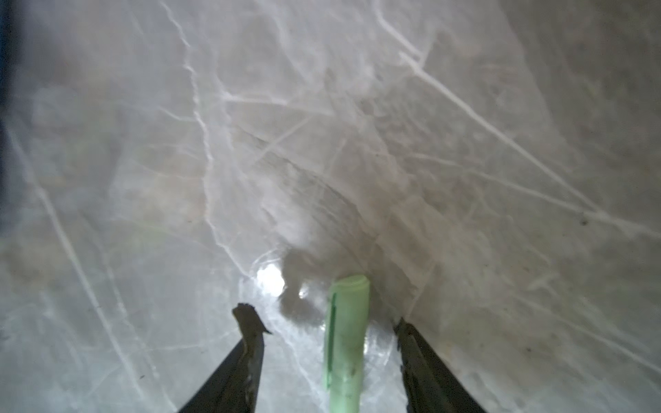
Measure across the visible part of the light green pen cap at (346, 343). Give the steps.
Actual size ≈ 1.6 cm
Endpoints: (325, 342), (363, 345)
Size in pixels = √((363 − 325)² + (345 − 342)²) = 38 px
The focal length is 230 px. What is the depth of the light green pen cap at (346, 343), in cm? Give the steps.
Distance = focal length × actual size / size in pixels = 230 × 1.6 / 38 = 9.7 cm
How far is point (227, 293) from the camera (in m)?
0.11
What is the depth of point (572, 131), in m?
0.08
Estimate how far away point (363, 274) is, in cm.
9.8
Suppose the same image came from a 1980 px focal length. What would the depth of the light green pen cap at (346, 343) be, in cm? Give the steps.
Distance = focal length × actual size / size in pixels = 1980 × 1.6 / 38 = 83.4 cm
